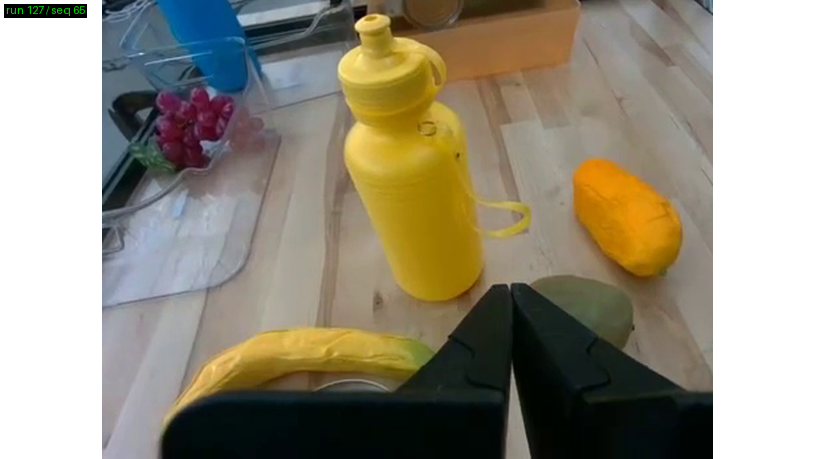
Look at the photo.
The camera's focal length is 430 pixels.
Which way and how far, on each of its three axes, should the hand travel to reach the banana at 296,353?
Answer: 12.3 cm to the left, 11.5 cm down and 13.2 cm forward
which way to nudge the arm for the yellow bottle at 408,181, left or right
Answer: left
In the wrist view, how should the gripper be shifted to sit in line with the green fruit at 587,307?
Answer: 6.0 cm to the right and 8.0 cm down
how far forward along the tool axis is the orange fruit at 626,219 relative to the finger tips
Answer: approx. 18.8 cm
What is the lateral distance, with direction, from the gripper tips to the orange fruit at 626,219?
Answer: 9.8 cm to the right
